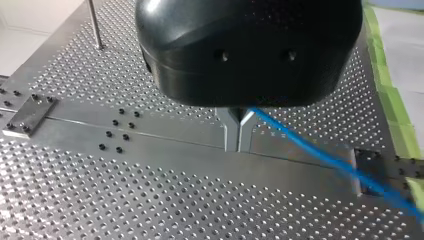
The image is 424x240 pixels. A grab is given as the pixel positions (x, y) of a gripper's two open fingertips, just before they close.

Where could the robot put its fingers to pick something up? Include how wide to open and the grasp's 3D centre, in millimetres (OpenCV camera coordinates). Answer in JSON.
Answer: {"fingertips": [[318, 169], [333, 152]], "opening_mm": 56, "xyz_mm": [198, 56, 546]}

